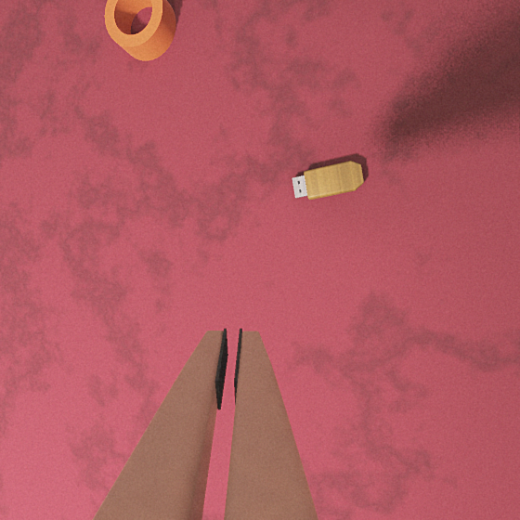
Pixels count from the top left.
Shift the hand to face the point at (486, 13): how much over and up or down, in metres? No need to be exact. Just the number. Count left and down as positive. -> [-0.15, -0.12]
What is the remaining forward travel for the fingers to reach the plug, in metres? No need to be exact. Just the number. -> 0.13
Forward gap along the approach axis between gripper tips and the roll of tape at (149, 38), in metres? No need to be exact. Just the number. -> 0.19
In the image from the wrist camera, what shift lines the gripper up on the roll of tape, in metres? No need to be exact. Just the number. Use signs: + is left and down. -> [0.07, -0.11]
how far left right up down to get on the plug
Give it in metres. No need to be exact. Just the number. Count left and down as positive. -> [-0.05, -0.02]
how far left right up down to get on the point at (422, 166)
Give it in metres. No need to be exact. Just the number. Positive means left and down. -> [-0.11, -0.03]
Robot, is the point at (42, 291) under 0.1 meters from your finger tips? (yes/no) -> no
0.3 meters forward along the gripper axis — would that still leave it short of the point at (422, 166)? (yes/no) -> no
